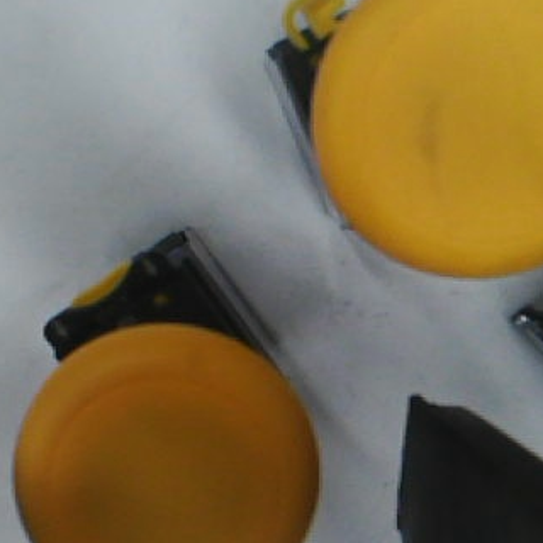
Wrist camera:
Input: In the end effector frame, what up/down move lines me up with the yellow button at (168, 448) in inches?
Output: Up by 0.6 inches
